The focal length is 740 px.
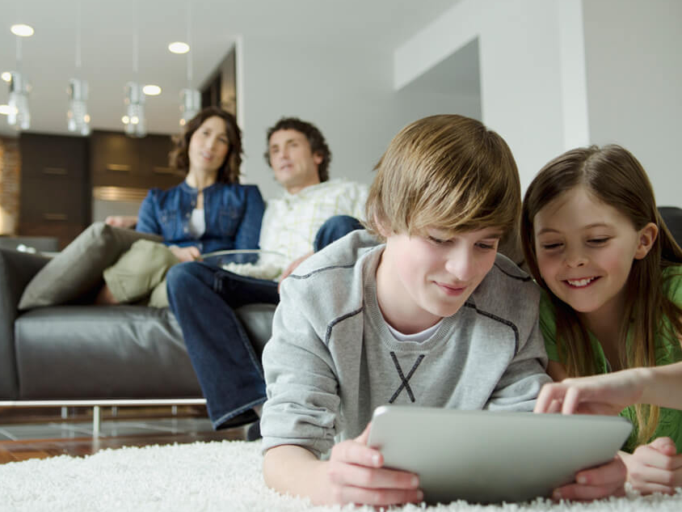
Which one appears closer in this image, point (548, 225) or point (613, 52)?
point (548, 225)

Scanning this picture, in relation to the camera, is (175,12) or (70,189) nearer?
(175,12)

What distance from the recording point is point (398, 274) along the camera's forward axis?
3.41ft

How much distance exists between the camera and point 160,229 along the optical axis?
10.6 ft

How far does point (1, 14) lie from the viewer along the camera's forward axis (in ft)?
16.9

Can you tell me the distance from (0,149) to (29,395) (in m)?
6.58

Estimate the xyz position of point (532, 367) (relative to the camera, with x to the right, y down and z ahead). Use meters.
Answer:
(0.29, 0.17, 1.11)

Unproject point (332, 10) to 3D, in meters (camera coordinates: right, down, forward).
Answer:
(-0.06, -1.76, 5.37)

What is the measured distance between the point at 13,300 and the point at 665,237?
1991 millimetres

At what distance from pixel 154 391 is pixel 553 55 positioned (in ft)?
10.1

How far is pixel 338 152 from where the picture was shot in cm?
598

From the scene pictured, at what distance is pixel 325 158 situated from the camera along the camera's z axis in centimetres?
310

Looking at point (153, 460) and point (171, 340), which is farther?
point (171, 340)

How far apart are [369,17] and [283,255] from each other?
11.4 ft

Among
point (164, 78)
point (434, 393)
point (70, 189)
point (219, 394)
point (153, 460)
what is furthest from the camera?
point (70, 189)

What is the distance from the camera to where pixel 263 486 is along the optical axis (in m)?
1.11

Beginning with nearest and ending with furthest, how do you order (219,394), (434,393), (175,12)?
(434,393) → (219,394) → (175,12)

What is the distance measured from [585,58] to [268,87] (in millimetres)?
2812

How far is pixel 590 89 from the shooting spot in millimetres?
3679

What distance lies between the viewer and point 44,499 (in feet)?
3.59

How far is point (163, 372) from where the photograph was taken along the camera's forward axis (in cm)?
240

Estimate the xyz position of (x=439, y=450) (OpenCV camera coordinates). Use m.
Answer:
(0.10, 0.20, 0.76)

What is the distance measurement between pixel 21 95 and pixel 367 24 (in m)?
2.65
